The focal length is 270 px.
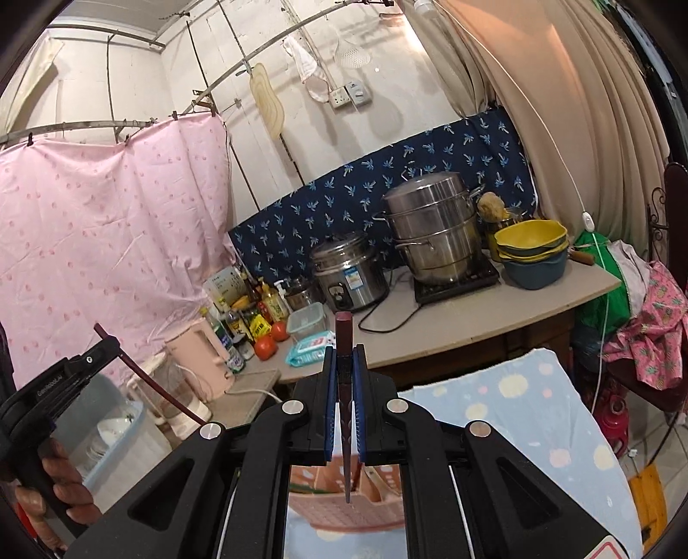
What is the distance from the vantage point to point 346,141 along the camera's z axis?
110.4 cm

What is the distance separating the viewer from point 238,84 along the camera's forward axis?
1.035 meters

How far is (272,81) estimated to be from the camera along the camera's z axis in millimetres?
1016

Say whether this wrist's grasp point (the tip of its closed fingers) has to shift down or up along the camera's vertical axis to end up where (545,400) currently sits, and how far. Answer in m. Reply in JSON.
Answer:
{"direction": "down", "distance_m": 0.168}

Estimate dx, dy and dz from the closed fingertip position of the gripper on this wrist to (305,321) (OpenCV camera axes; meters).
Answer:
(-0.145, 0.078, 0.815)

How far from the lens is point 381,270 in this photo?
3.351 ft

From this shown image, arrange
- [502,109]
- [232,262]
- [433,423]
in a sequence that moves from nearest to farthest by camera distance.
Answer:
1. [433,423]
2. [502,109]
3. [232,262]

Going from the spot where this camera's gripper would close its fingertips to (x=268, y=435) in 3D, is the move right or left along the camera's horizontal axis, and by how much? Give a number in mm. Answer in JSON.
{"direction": "left", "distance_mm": 22}

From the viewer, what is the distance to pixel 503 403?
0.404 m

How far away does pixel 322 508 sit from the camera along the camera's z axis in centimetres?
26.3

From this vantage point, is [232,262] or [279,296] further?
[232,262]

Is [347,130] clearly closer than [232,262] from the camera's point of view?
Yes

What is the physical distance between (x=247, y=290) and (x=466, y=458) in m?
1.258

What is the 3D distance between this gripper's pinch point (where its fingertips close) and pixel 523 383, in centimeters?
48.1

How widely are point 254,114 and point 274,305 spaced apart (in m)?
0.998

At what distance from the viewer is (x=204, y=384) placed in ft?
2.351

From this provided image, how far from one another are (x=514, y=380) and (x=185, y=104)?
1893 mm

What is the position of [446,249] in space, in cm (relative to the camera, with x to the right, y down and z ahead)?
(30.1, -11.9, 74.7)

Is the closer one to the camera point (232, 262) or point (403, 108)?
point (403, 108)

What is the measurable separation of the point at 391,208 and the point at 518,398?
0.630 m

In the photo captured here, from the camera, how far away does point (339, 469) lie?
1.025 feet

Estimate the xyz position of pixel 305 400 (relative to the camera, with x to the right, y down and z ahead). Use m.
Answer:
(-0.013, 0.037, 0.083)

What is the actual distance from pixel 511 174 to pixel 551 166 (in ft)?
0.614

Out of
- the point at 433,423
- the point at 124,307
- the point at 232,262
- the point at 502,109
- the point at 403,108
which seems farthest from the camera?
the point at 232,262

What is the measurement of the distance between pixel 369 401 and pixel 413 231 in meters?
0.745

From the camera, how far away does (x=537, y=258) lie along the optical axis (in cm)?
56.1

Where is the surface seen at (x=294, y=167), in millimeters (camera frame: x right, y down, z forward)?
(-251, -599, 1198)
